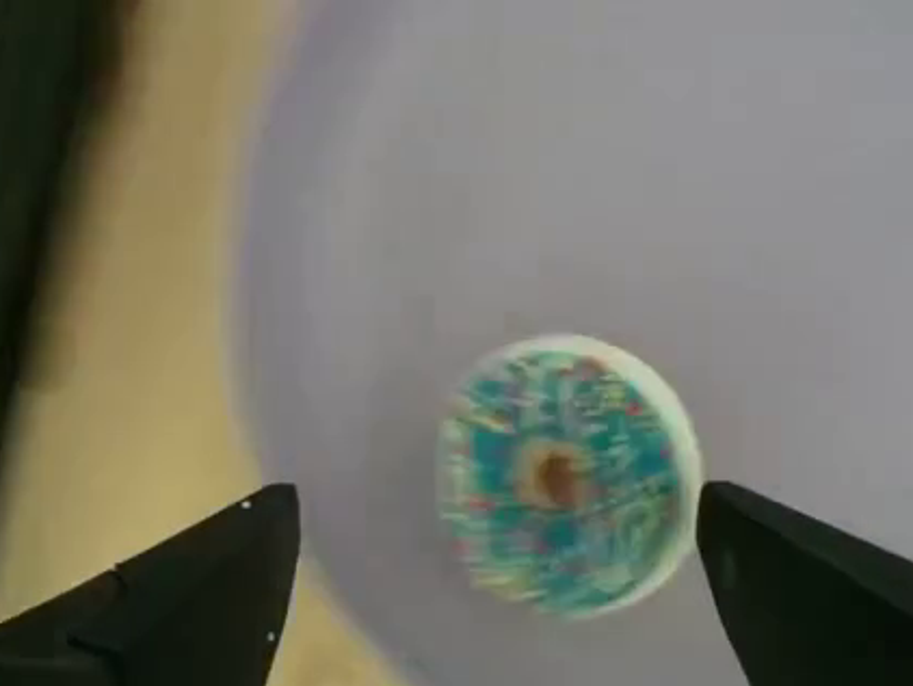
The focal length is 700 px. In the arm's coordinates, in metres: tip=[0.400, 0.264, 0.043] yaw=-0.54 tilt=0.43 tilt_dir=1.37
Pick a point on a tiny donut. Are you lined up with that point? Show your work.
Tiny donut: pixel (565, 477)
Spot straight below the gripper: (510, 510)
Error right in the picture ~ 0.010 m
Error up in the picture ~ 0.007 m
Picture right, in the arm's axes = (cos(yaw), sin(yaw)) = (cos(-0.54), sin(-0.54)) = (0.858, -0.514)
Picture up, in the arm's axes = (-sin(yaw), cos(yaw)) = (0.514, 0.858)
Move = error right * picture right + error up * picture up = 0.010 * (0.858, -0.514) + 0.007 * (0.514, 0.858) = (0.012, 0.001) m
Goal = tip + move = (0.400, 0.264) + (0.012, 0.001) = (0.412, 0.265) m
Distance to move = sqrt(0.012**2 + 0.001**2) = 0.012 m
Lined up (within 0.02 m)? 0.012 < 0.02, so yes
